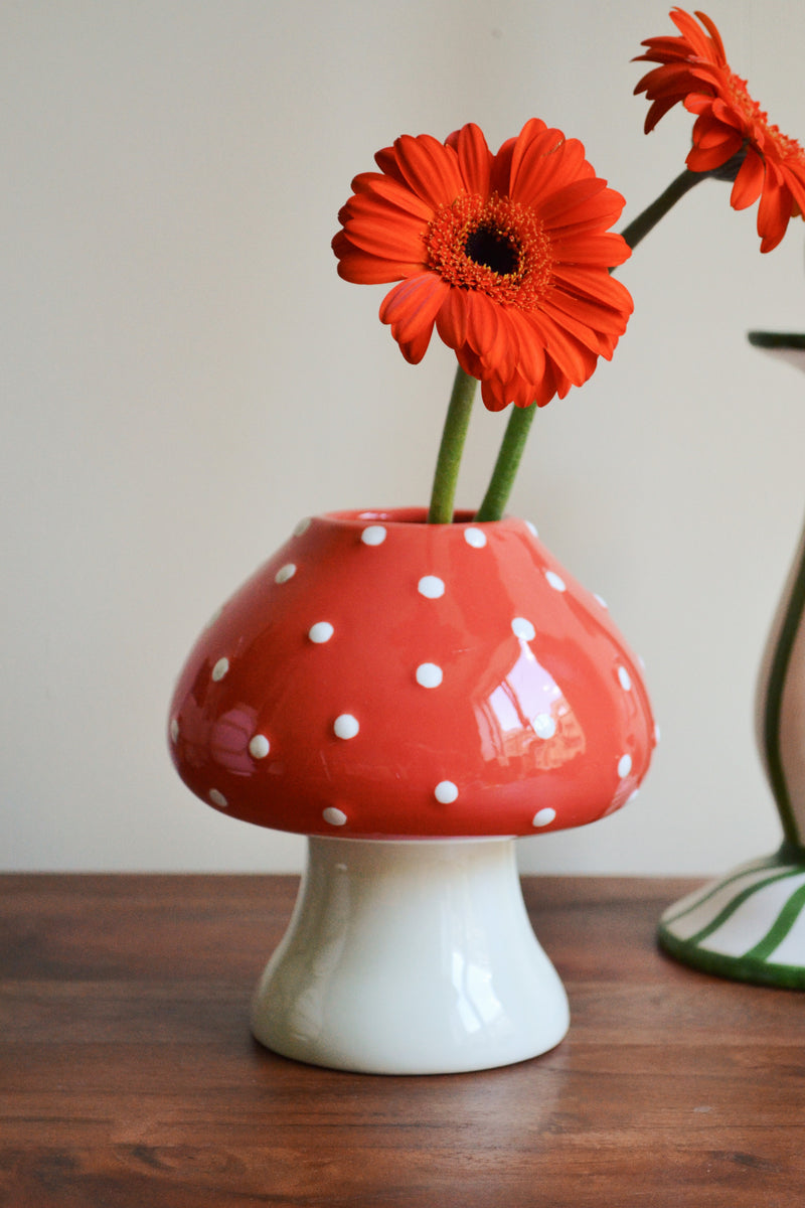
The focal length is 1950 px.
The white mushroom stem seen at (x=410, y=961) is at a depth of 60.7 centimeters.
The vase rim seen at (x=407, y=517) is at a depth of 65.0 centimeters.
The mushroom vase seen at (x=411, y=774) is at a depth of 56.5 centimeters.
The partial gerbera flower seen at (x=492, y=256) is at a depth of 57.7 centimeters.
